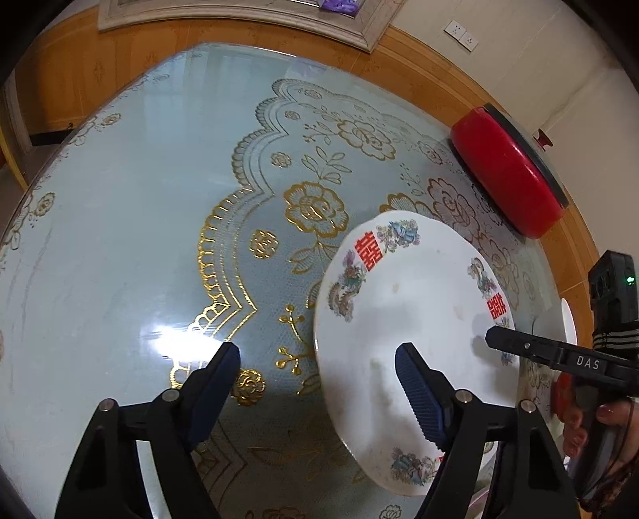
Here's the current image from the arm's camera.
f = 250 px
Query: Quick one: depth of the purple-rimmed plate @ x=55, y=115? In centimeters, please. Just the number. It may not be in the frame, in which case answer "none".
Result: none
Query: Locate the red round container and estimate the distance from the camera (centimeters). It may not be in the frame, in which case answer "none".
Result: x=507, y=172, 30.4 cm
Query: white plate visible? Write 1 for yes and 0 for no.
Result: 1
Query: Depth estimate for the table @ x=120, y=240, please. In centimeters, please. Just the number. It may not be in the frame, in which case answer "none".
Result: 12.3
